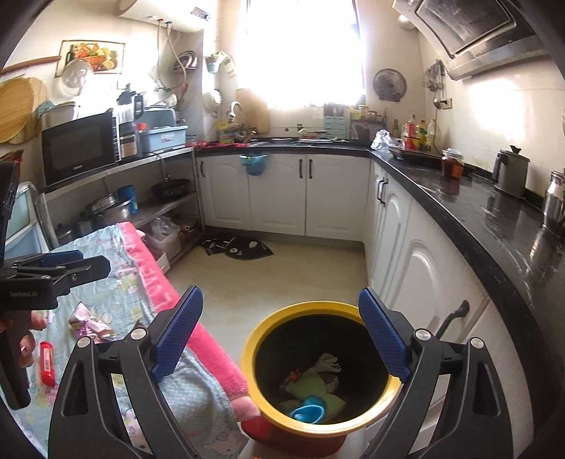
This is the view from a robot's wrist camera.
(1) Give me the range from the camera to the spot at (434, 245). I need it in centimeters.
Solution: 34.2
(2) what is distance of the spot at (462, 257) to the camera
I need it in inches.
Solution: 9.2
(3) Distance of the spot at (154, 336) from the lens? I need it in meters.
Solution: 0.067
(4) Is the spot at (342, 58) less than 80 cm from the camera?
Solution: no
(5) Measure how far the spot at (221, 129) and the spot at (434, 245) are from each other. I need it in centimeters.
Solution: 195.7
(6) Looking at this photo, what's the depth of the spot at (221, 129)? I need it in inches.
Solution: 71.3
